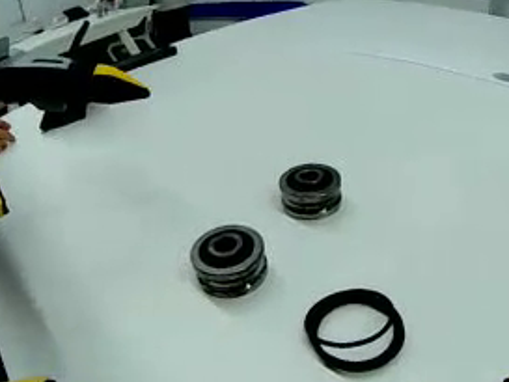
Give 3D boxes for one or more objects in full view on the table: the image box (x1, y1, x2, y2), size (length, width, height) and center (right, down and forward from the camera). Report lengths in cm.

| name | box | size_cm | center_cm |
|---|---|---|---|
| metal pulley wheel | [190, 224, 268, 298] | [3.9, 3.6, 2.1] | [-1.5, 4.0, 21.7] |

